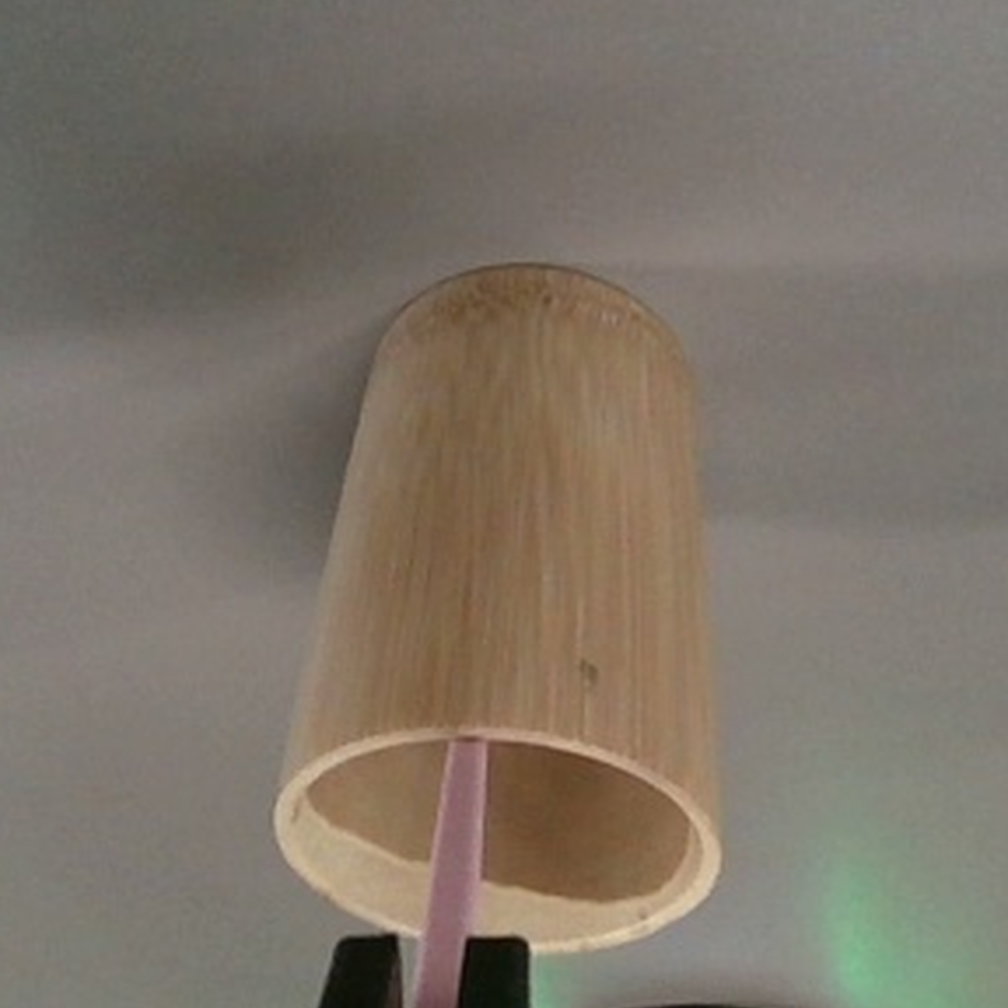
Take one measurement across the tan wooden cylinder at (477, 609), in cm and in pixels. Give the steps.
True size: about 7.5 cm
Edge pixels: (320, 609), (705, 609)
Size in pixels = 705 - 320 = 385 px
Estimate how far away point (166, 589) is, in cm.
39.7
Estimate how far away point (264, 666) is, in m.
0.421
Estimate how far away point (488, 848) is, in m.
0.287
